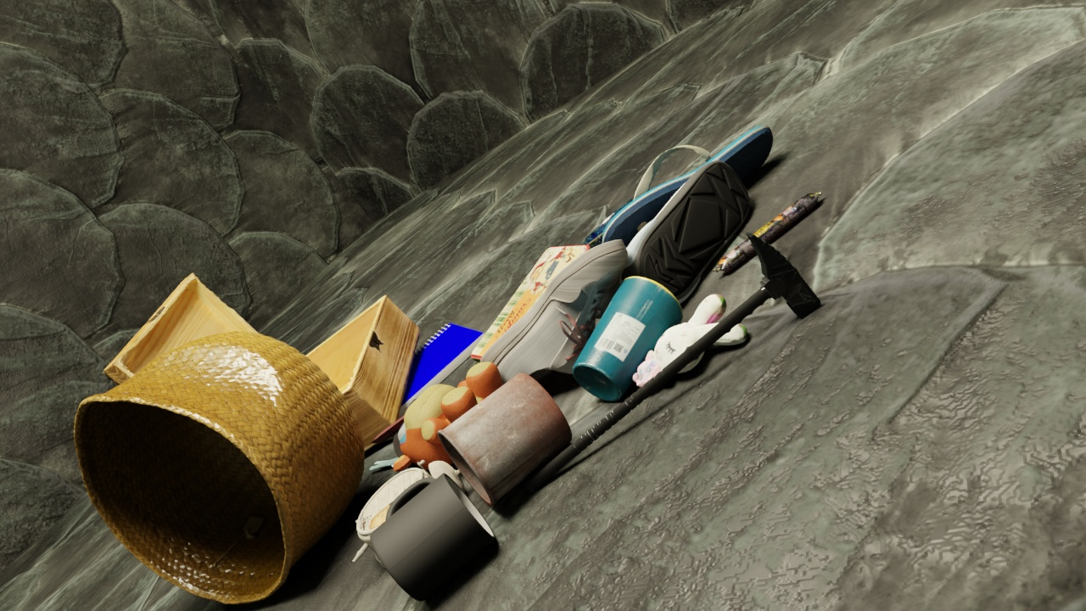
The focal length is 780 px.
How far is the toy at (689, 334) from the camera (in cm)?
77.2
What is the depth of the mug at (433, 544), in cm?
73.5
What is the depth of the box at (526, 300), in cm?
105.5
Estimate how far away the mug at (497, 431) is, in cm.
79.0
